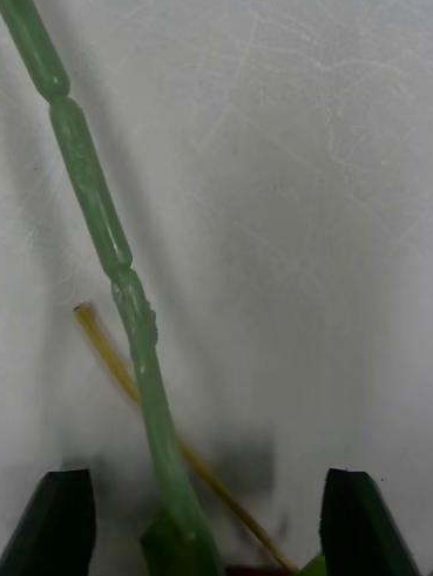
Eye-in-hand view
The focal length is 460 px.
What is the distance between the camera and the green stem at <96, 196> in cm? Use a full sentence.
The photo places the green stem at <96, 196> at a depth of 9.0 centimeters.

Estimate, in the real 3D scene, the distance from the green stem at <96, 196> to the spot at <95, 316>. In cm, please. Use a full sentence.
The distance of the green stem at <96, 196> from the spot at <95, 316> is about 2.5 centimeters.

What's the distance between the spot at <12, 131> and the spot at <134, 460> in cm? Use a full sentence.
A string stretched from the spot at <12, 131> to the spot at <134, 460> would measure 7.8 centimeters.

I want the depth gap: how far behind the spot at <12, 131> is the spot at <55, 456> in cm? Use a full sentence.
The spot at <55, 456> sits deeper in the scene than the spot at <12, 131>, by 2.4 centimeters.

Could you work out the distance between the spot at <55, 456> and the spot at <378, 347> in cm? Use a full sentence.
The 3D distance between the spot at <55, 456> and the spot at <378, 347> comes to 8.2 centimeters.

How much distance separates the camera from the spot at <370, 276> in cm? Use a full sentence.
The spot at <370, 276> appears at a camera distance of 11.1 centimeters.

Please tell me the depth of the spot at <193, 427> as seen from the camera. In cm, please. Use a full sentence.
Judging by eye, the spot at <193, 427> is 11.3 centimeters from the camera.

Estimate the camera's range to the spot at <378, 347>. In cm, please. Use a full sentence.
The depth at the spot at <378, 347> is 11.8 centimeters.

